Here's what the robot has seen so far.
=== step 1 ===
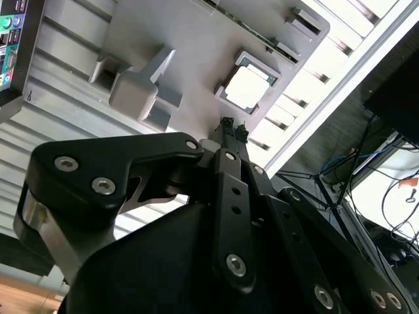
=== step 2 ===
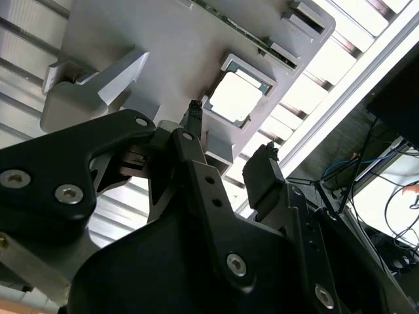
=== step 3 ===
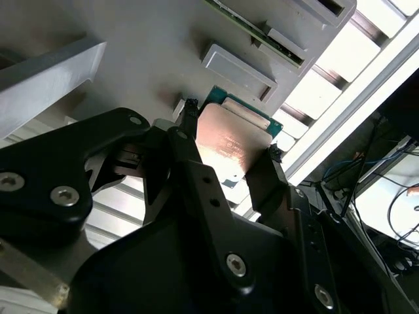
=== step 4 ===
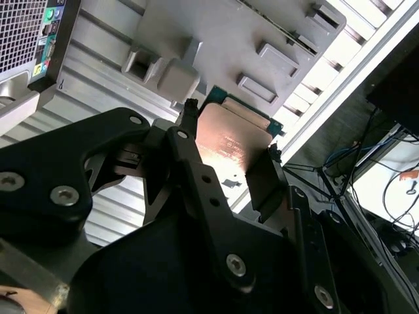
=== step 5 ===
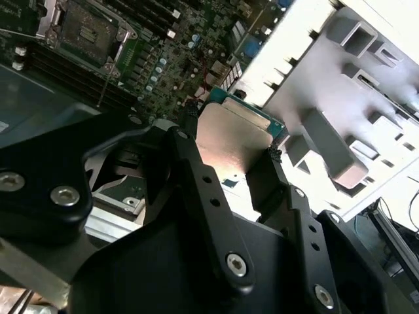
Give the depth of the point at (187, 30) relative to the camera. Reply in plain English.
In this image, the depth of the point at (187, 30) is roughly 30.6 cm.
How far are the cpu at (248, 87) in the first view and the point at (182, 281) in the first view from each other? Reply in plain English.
The point at (182, 281) in the first view lies at a distance from the cpu at (248, 87) in the first view of about 27.8 cm.
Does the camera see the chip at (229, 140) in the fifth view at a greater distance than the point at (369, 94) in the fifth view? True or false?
False.
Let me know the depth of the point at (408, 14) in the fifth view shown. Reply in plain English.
Seen from the camera, the point at (408, 14) in the fifth view shown lies at a depth of 30.8 cm.
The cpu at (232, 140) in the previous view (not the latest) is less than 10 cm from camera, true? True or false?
False.
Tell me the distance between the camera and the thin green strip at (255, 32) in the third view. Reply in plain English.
In camera coordinates, the thin green strip at (255, 32) in the third view has a depth of 16.5 cm.
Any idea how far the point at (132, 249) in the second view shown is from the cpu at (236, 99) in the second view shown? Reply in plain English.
Going straight from the point at (132, 249) in the second view shown to the cpu at (236, 99) in the second view shown covers 21.8 cm.
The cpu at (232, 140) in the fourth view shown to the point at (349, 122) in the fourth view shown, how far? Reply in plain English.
The distance from the cpu at (232, 140) in the fourth view shown to the point at (349, 122) in the fourth view shown is 139.1 cm.
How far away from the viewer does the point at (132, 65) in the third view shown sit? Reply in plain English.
The point at (132, 65) in the third view shown appears at a camera distance of 19.9 cm.
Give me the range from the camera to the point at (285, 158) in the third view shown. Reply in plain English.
The point at (285, 158) in the third view shown appears at a camera distance of 25.3 cm.
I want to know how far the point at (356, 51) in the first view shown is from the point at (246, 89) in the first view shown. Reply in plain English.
The distance separating the point at (356, 51) in the first view shown and the point at (246, 89) in the first view shown is roughly 14.0 cm.
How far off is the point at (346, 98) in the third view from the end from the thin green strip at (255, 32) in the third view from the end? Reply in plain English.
The distance of the thin green strip at (255, 32) in the third view from the end from the point at (346, 98) in the third view from the end is about 10.7 cm.
